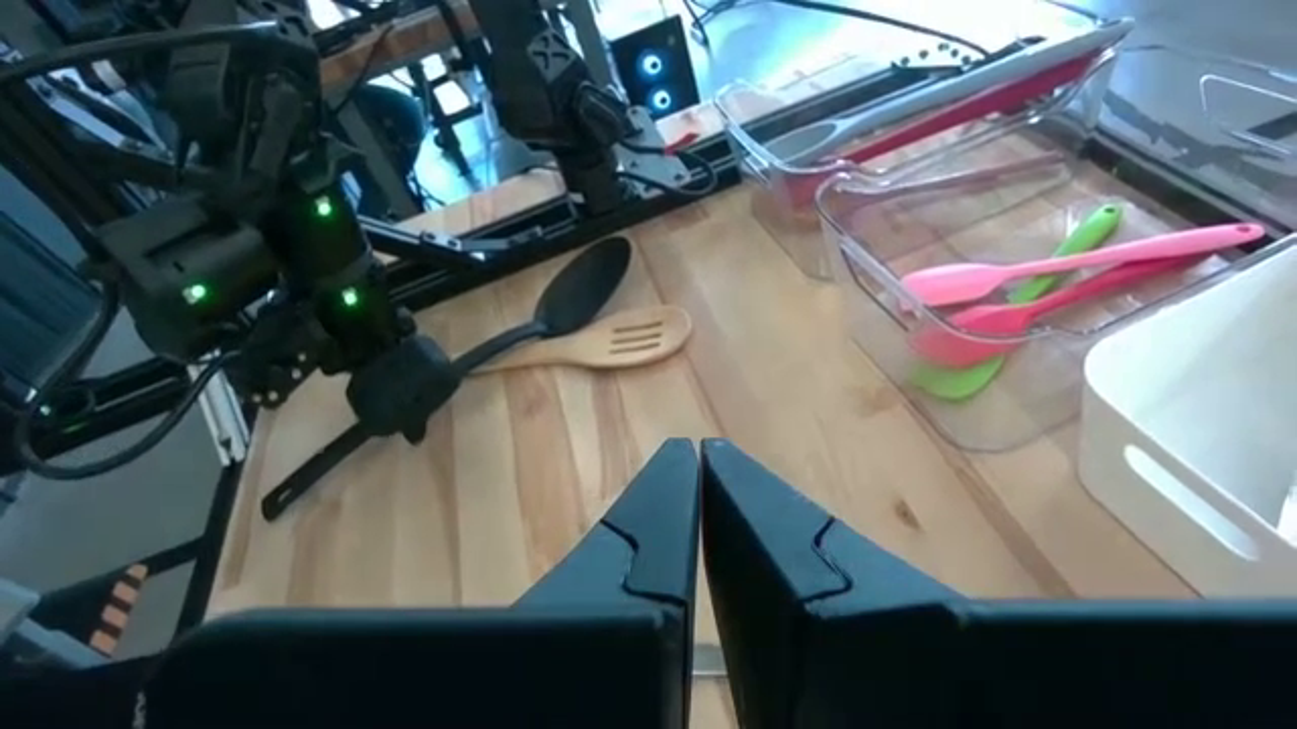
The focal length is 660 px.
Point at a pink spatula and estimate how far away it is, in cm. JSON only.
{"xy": [943, 284], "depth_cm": 44.9}
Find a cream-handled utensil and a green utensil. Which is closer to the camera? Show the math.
Cream-handled utensil: at (633, 337), depth ≈ 51.2 cm
Green utensil: at (947, 383), depth ≈ 40.0 cm
Depths: 40.0 < 51.2
Answer: green utensil
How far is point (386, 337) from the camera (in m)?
0.438
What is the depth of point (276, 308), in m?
0.386
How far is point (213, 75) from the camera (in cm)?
33.0
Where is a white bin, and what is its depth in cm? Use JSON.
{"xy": [1186, 505], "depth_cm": 26.7}
